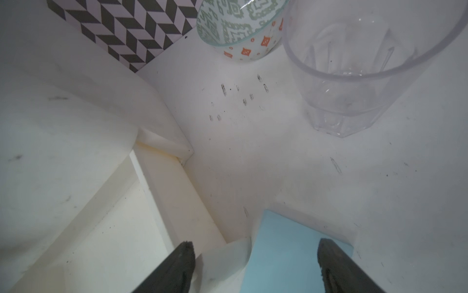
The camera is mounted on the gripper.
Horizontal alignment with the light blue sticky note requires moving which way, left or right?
right
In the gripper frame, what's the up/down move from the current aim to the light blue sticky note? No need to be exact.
6 centimeters down
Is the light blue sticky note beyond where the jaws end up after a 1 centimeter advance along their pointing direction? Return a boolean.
true
